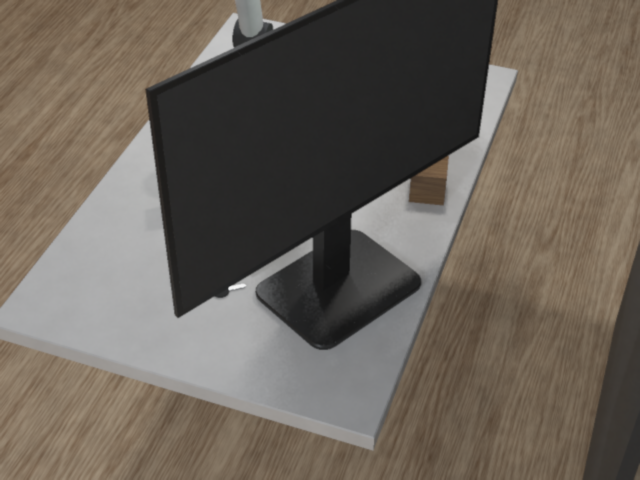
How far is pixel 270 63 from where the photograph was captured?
4.084 ft

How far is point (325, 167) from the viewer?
143.1 centimetres

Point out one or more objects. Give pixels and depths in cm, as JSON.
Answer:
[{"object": "block", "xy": [430, 184], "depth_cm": 174.7}]

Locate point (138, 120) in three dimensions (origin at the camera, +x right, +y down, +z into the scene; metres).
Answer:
(-0.507, -0.334, 2.958)

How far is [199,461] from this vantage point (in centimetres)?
213.6

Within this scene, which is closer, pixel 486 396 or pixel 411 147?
pixel 411 147

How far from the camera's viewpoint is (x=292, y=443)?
85.43 inches

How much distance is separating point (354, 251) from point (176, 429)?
0.728 meters

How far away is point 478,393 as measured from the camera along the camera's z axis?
2267mm

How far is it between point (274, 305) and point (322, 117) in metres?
0.349

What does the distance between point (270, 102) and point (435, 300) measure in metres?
1.266

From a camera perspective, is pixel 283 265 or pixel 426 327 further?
pixel 426 327

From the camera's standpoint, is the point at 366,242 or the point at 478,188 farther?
the point at 478,188

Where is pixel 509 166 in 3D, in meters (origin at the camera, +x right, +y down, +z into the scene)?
(0.506, -0.196, 2.823)

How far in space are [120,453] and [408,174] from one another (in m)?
0.944

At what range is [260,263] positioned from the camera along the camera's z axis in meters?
1.447

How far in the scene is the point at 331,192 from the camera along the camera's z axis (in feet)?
4.829

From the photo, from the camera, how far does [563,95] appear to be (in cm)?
305.8
